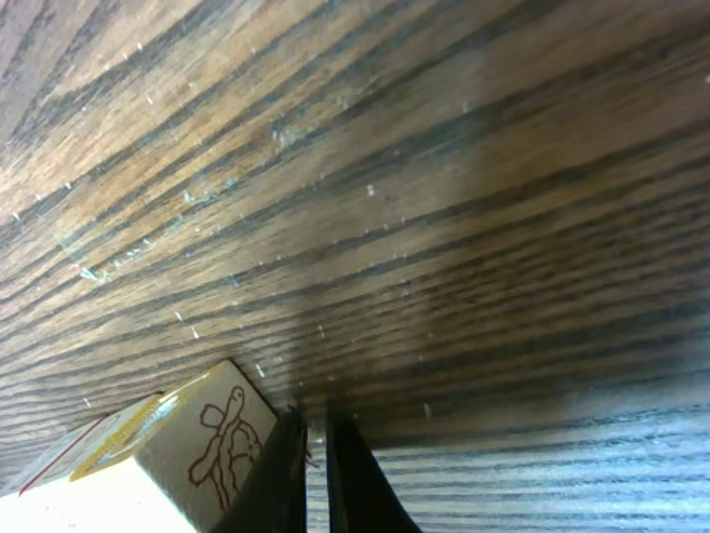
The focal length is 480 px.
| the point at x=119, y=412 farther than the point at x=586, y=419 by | 0.052 m |
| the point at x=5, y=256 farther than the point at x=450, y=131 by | 0.056 m |
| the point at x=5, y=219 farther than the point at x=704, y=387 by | 0.046 m |
